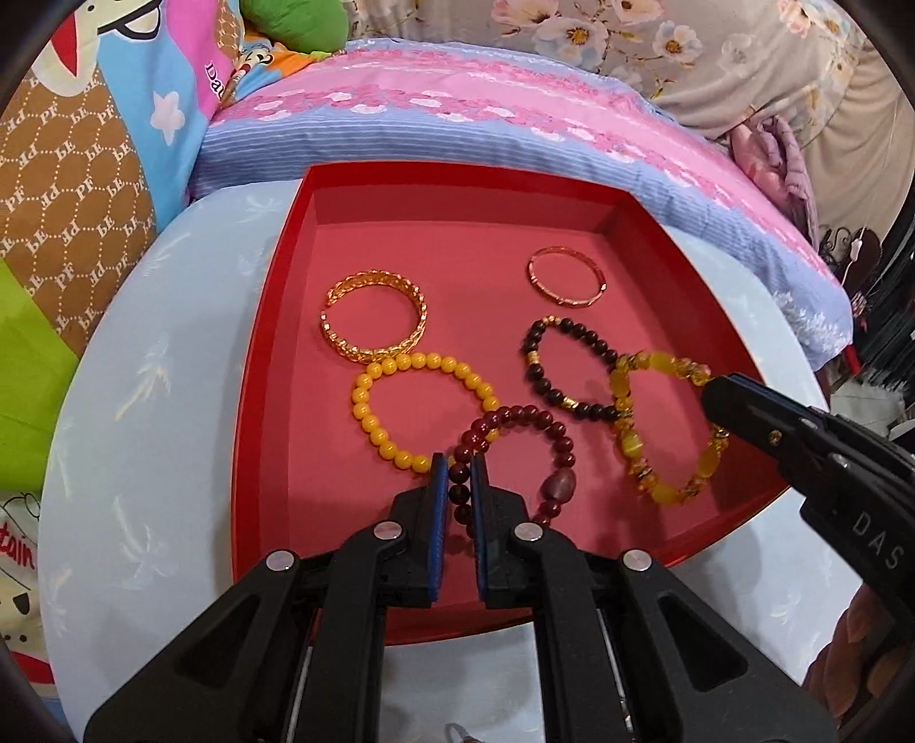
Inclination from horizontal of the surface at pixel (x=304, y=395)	1°
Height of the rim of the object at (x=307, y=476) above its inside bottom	1.8 inches
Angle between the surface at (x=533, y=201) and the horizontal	86°
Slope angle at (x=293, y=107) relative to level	2°
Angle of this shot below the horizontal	57°
